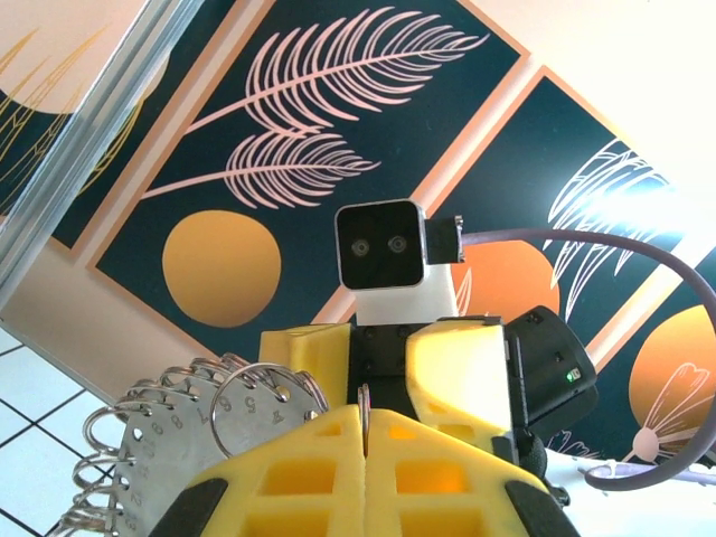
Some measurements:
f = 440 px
Tell me the distance from the viewpoint to pixel x=489, y=488. Tell me briefly.
=> 6.2 centimetres.
Tell me the distance from the viewpoint to pixel x=706, y=385. Tell me briefly.
=> 66.7 centimetres.
Tell me the distance from the viewpoint to pixel x=583, y=104. Tell me briefly.
=> 60.3 centimetres.
